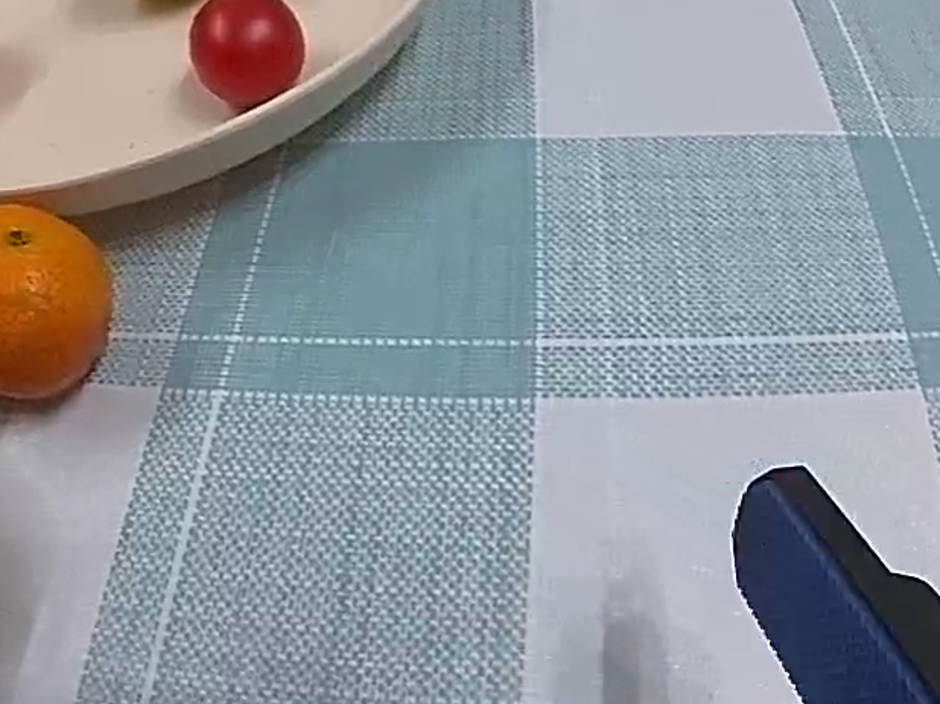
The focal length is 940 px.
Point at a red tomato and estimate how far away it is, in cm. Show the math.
Position in the image: (245, 37)
Edge pixels: (197, 73), (296, 16)
Size in pixels = sqrt((296 - 197)^2 + (73 - 16)^2) = 114 px
Physical size: about 2.9 cm
Distance from the camera = focal length * physical size / size in pixels = 940 * 2.9 / 114 = 23.9 cm
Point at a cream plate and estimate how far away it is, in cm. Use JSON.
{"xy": [84, 111], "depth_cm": 26.0}
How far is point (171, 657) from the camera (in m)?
0.149
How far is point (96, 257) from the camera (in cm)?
18.8
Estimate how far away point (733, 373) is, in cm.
17.2
